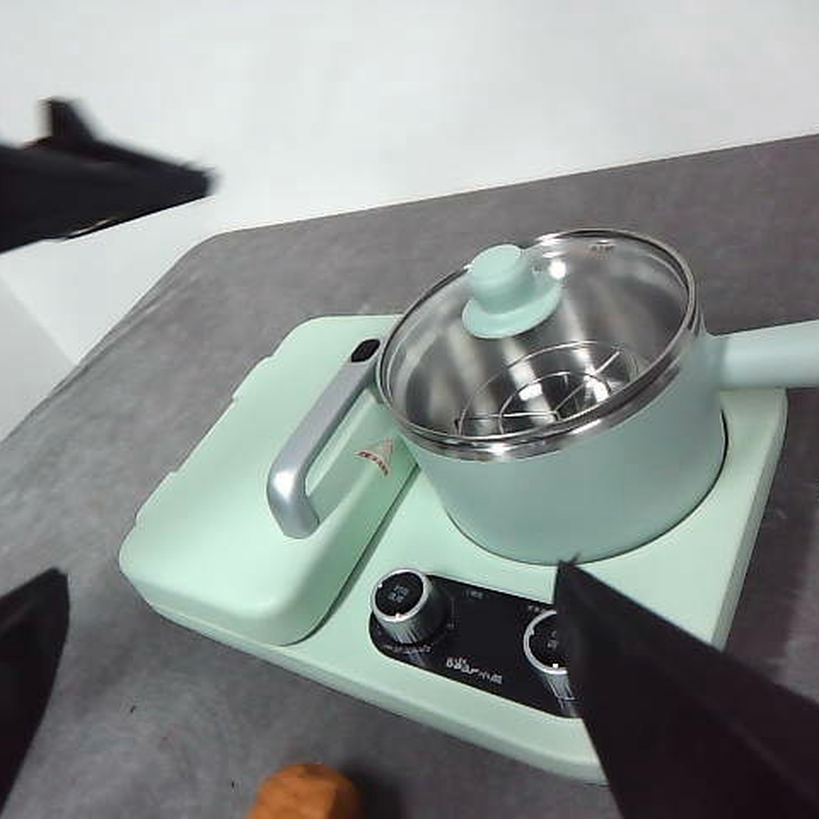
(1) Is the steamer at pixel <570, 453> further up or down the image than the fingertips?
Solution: up
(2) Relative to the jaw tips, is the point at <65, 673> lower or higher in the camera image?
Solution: lower
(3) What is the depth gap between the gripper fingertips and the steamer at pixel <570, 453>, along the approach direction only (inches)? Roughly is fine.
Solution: 8
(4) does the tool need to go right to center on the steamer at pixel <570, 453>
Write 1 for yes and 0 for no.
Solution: 1
